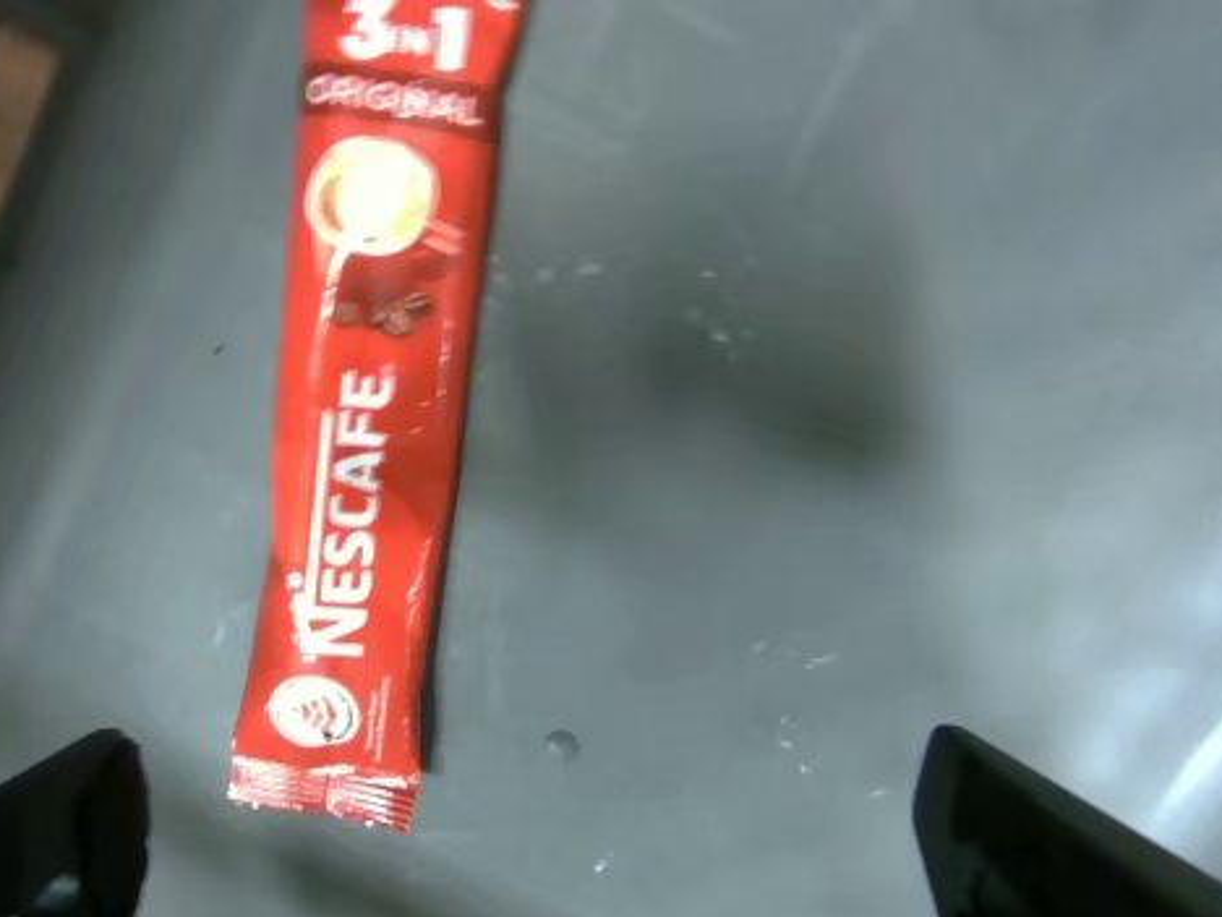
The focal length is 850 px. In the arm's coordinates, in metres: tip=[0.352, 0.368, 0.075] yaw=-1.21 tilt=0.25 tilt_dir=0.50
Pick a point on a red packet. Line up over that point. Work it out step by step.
Red packet: pixel (406, 56)
Going straight down, the gripper lands at: (537, 596)
Error right in the picture ≈ -0.020 m
Error up in the picture ≈ 0.087 m
Picture right, in the arm's axes = (cos(yaw), sin(yaw)) = (cos(-1.21), sin(-1.21)) = (0.353, -0.936)
Picture up, in the arm's axes = (-sin(yaw), cos(yaw)) = (0.936, 0.353)
Move = error right * picture right + error up * picture up = -0.020 * (0.353, -0.936) + 0.087 * (0.936, 0.353) = (0.074, 0.049) m
Target = tip + move = (0.352, 0.368) + (0.074, 0.049) = (0.426, 0.417) m
Length of the move = sqrt(0.074^2 + 0.049^2) = 0.089 m
Lined up to begin with (within 0.02 m)? 0.089 >= 0.02, so no
